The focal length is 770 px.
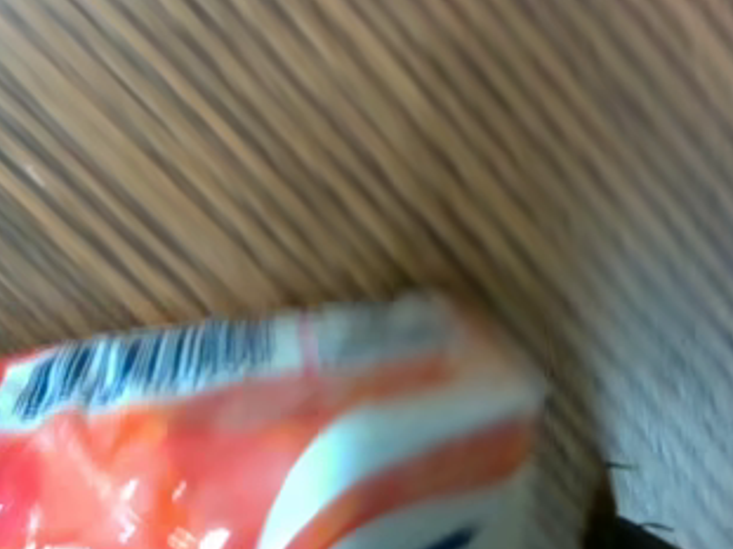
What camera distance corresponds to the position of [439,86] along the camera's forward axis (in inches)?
3.09

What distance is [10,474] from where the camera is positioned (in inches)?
2.48

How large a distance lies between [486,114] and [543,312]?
0.023 metres

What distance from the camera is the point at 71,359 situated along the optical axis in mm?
79

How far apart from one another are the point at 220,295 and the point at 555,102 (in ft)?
0.131

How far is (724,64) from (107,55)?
0.061 meters

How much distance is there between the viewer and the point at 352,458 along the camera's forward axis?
2.68 inches

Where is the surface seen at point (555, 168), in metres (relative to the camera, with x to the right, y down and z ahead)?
(0.019, -0.011, 0.083)

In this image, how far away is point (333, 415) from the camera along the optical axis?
0.069 metres

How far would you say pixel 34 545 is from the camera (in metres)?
0.061

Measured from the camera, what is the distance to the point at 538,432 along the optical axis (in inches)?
3.72

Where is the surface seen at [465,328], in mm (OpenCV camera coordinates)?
(10, 6, 85)

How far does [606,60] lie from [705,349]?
35mm

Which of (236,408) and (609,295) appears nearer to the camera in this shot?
(236,408)

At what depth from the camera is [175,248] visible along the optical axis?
8.2 cm

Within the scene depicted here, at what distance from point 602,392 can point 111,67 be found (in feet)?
0.215

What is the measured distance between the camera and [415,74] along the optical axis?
0.078 meters

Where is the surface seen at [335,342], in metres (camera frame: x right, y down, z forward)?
(-0.003, 0.007, 0.078)
